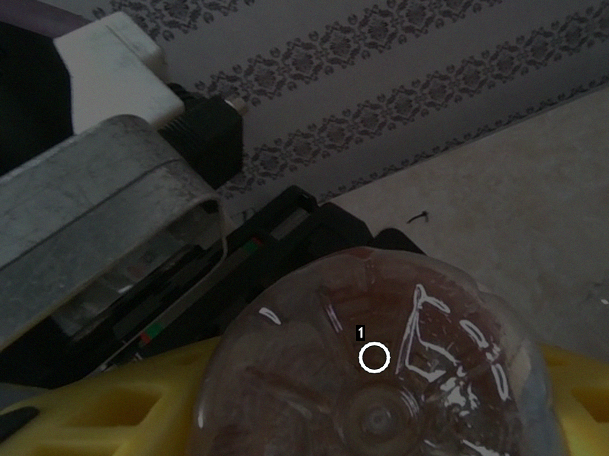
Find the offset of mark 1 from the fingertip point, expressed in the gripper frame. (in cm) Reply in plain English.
Should be 0.0 cm to the right, 1.8 cm up and 1.7 cm back.
